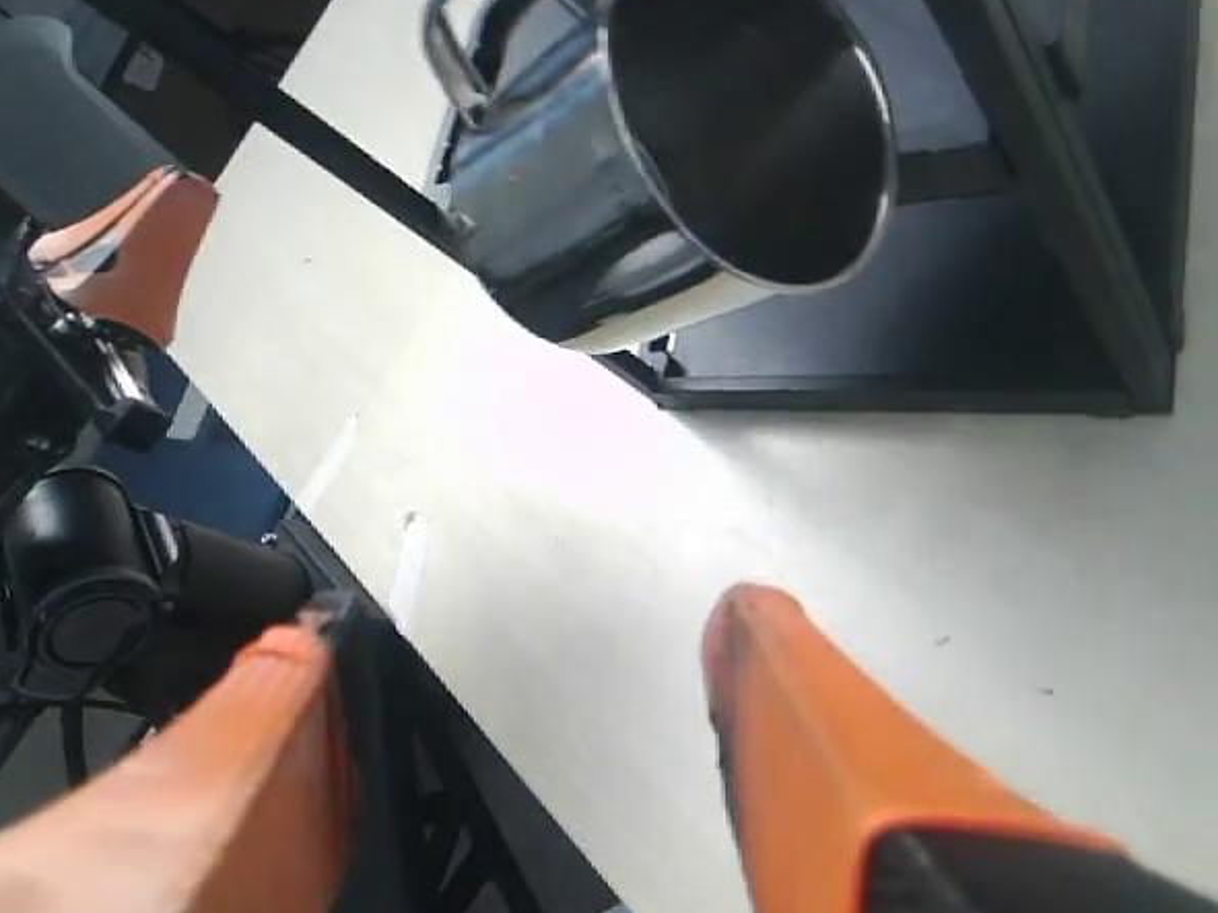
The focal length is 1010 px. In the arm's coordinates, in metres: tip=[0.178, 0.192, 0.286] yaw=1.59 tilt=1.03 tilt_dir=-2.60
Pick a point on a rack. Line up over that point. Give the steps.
Rack: pixel (1054, 149)
Going straight down, the gripper lands at: (1139, 836)
Offset right in the picture ≈ 0.050 m (measured parallel to the ground, though from here the point appears left of the landing spot)
Offset up in the picture ≈ 0.144 m
Picture right, in the arm's axes = (cos(yaw), sin(yaw)) = (cos(1.59), sin(1.59)) = (-0.019, 1.000)
Picture up, in the arm's axes = (-sin(yaw), cos(yaw)) = (-1.000, -0.019)
Move = offset right * picture right + offset up * picture up = 0.050 * (-0.019, 1.000) + 0.144 * (-1.000, -0.019) = (-0.145, 0.047) m
New position = tip + move = (0.178, 0.192) + (-0.145, 0.047) = (0.033, 0.239) m
Distance to move = sqrt((-0.145)^2 + 0.047^2) = 0.152 m
Lined up before the move (within 0.02 m)? 0.152 >= 0.02, so no
